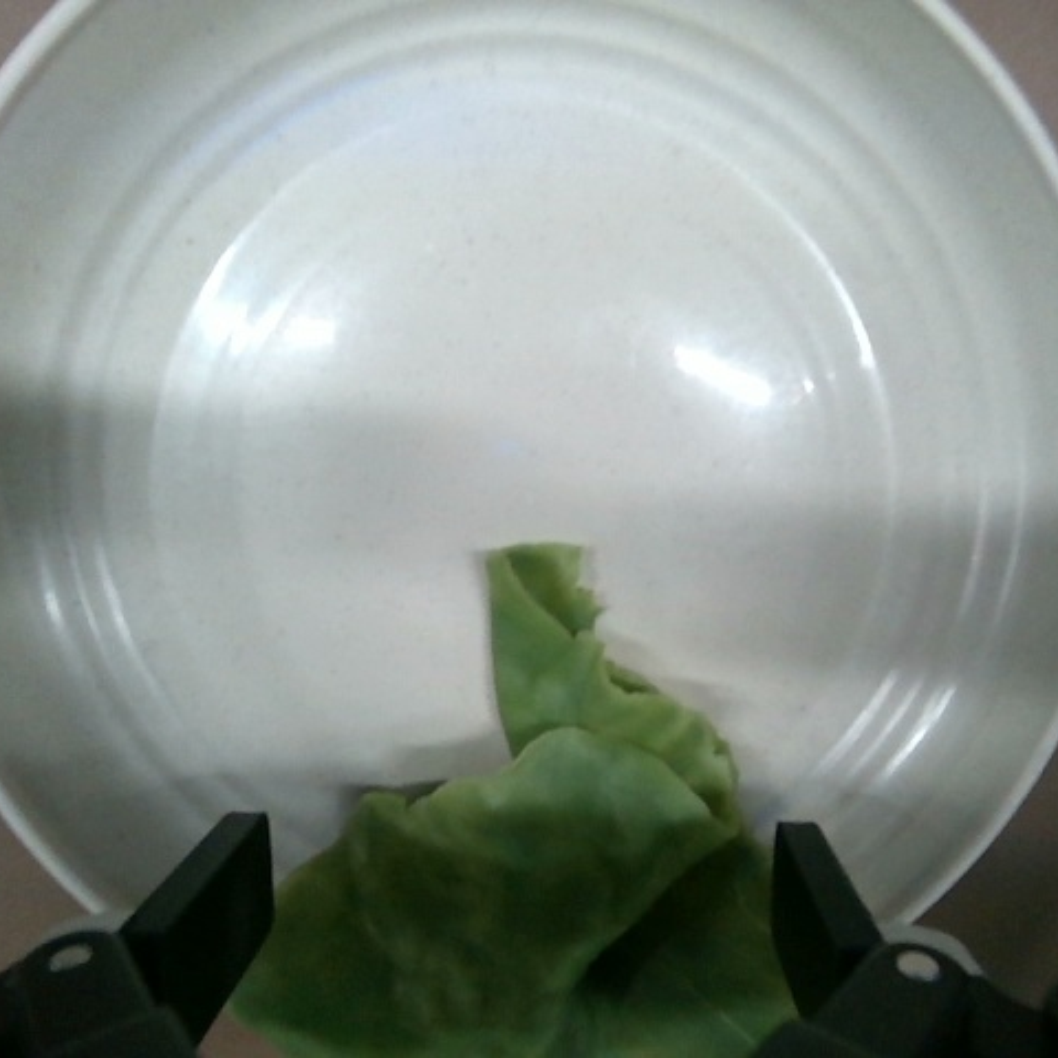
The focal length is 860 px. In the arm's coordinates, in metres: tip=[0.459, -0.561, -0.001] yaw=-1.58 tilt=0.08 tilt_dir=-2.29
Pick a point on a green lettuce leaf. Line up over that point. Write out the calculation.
Green lettuce leaf: pixel (525, 902)
Going straight down, the gripper lands at: (524, 861)
Gap right in the image ~ 0.001 m
Gap up in the image ~ 0.003 m
Image right, in the arm's axes = (cos(yaw), sin(yaw)) = (cos(-1.58), sin(-1.58)) = (-0.009, -1.000)
Image up, in the arm's axes = (-sin(yaw), cos(yaw)) = (1.000, -0.009)
Move = gap right * image right + gap up * image up = 0.001 * (-0.009, -1.000) + 0.003 * (1.000, -0.009) = (0.003, -0.001) m
Target = tip + move = (0.459, -0.561) + (0.003, -0.001) = (0.462, -0.562) m
Distance to move = sqrt(0.003**2 + (-0.001)**2) = 0.003 m
Lined up already (within 0.02 m)? 0.003 < 0.02, so yes
